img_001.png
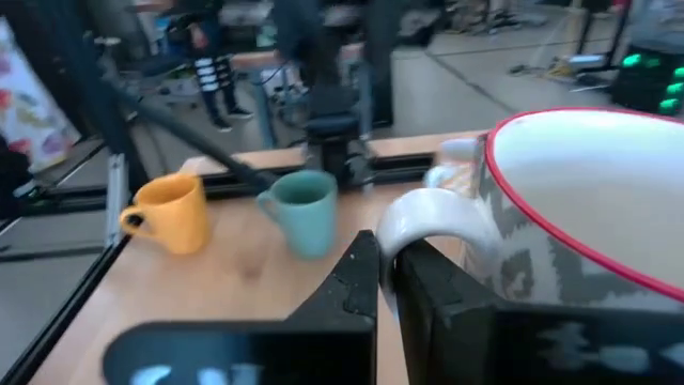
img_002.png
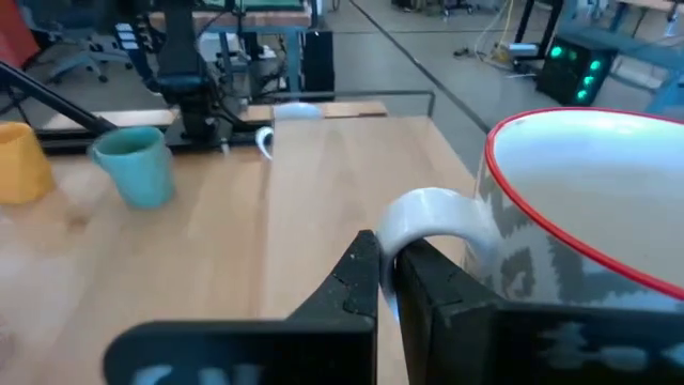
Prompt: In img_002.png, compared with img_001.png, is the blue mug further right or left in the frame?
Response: Left.

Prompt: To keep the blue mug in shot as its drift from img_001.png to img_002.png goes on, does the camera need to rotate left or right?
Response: Left.

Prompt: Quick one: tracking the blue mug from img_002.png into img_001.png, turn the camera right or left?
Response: Right.

